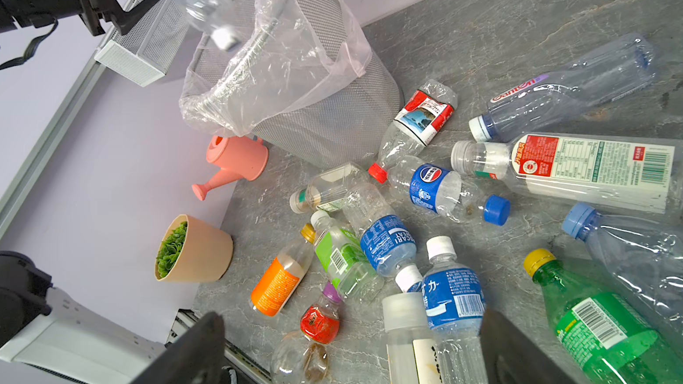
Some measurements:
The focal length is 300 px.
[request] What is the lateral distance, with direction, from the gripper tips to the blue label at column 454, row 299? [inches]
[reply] right 4.2
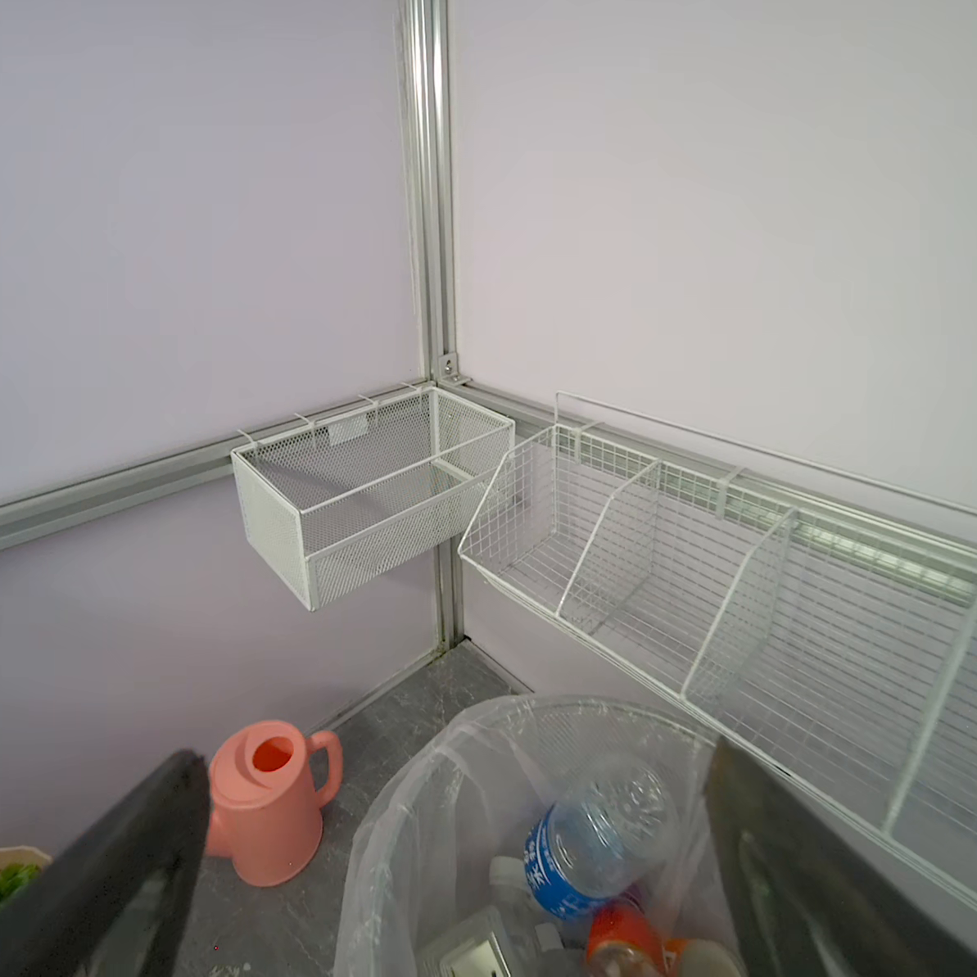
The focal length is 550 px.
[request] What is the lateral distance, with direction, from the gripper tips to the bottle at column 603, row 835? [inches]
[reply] right 4.3
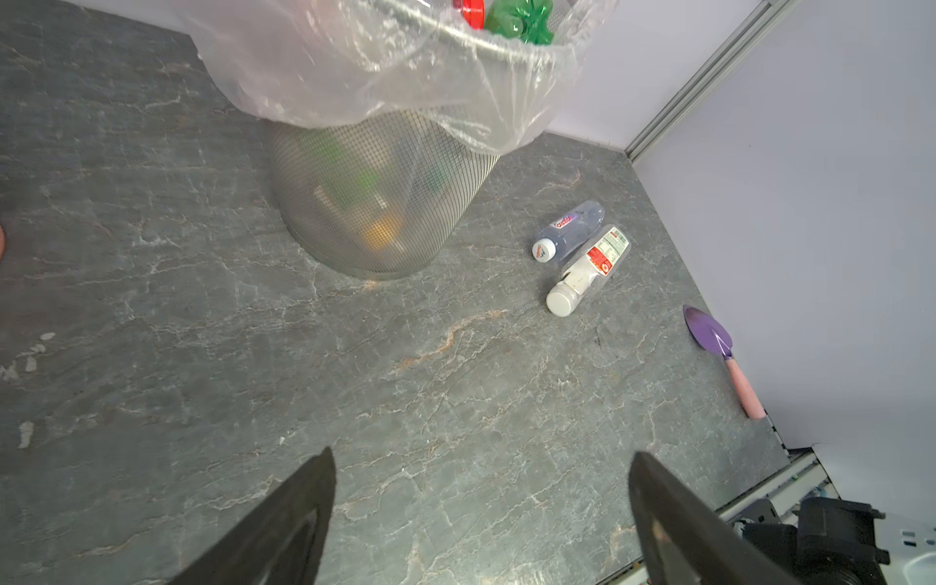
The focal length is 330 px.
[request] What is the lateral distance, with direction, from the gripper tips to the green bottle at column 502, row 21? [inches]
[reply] right 1.1
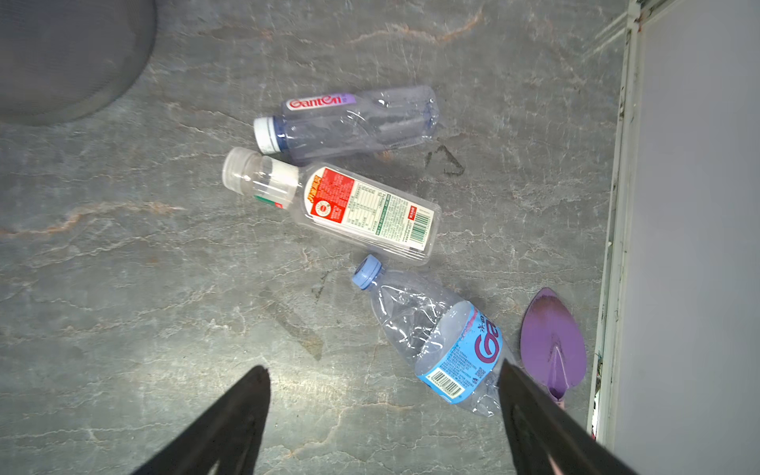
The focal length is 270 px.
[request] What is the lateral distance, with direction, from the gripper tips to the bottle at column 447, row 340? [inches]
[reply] right 2.5
